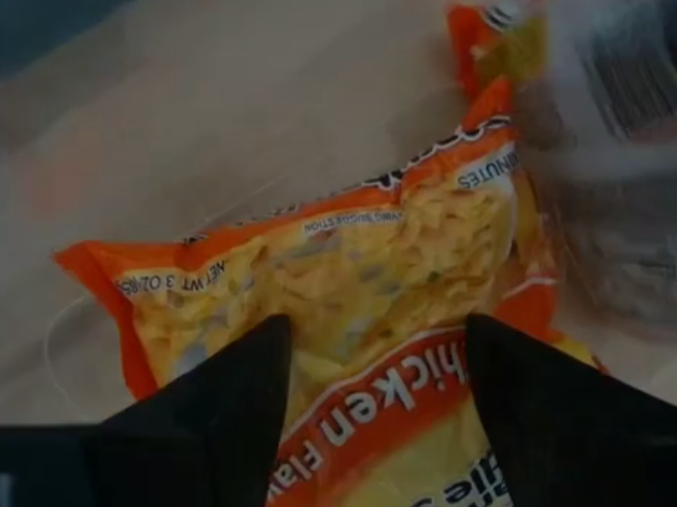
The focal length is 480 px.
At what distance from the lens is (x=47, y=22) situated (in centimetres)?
11.3

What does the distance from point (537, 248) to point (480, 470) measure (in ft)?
0.170

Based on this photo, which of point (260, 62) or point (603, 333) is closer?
point (260, 62)

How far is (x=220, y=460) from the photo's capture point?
0.200 feet

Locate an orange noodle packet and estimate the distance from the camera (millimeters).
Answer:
[367, 305], 101 millimeters

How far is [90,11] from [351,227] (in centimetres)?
8.3

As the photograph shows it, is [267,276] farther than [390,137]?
No

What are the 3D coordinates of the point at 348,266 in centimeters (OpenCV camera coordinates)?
(0.2, 0.3, 10.1)

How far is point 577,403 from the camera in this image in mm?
66

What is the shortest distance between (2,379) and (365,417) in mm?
88

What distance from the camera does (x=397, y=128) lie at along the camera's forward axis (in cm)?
13.1

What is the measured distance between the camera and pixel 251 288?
0.102 meters

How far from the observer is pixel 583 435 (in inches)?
2.49

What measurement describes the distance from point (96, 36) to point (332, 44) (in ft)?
0.190

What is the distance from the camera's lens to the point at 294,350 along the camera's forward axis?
0.102 metres

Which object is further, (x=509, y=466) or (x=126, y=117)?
(x=126, y=117)

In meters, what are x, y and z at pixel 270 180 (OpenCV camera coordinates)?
(-0.018, -0.019, 0.125)

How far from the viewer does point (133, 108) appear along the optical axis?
117 mm
